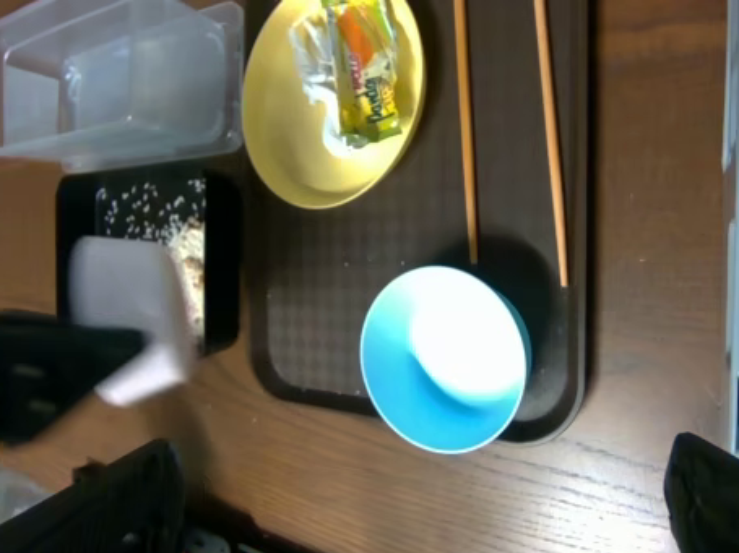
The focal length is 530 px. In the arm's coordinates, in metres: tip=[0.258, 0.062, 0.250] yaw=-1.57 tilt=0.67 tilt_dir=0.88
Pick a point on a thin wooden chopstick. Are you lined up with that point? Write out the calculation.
Thin wooden chopstick: pixel (546, 65)
Where the gripper would land if it went straight down: (639, 341)
Offset right in the image ≈ -0.056 m
Offset up in the image ≈ 0.174 m
Image right, in the arm's axes = (cos(yaw), sin(yaw)) = (cos(-1.57), sin(-1.57)) = (0.001, -1.000)
Image up, in the arm's axes = (-sin(yaw), cos(yaw)) = (1.000, 0.001)
Move = offset right × image right + offset up × image up = -0.056 × (0.001, -1.000) + 0.174 × (1.000, 0.001) = (0.174, 0.056) m
Target = tip + move = (0.258, 0.062) + (0.174, 0.056) = (0.432, 0.118) m
Distance to move = √(0.174² + 0.056²) = 0.183 m
Lined up (within 0.02 m)? 0.183 ≥ 0.02, so no
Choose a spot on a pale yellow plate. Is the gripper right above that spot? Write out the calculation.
Pale yellow plate: pixel (315, 179)
Where the gripper would land if it went straight down: (639, 341)
Offset right in the image ≈ -0.253 m
Offset up in the image ≈ 0.119 m
Image right, in the arm's axes = (cos(yaw), sin(yaw)) = (cos(-1.57), sin(-1.57)) = (0.001, -1.000)
Image up, in the arm's axes = (-sin(yaw), cos(yaw)) = (1.000, 0.001)
Move = offset right × image right + offset up × image up = -0.253 × (0.001, -1.000) + 0.119 × (1.000, 0.001) = (0.119, 0.253) m
Target = tip + move = (0.258, 0.062) + (0.119, 0.253) = (0.377, 0.315) m
Distance to move = √(0.119² + 0.253²) = 0.280 m
Lined up (within 0.02 m)? 0.280 ≥ 0.02, so no
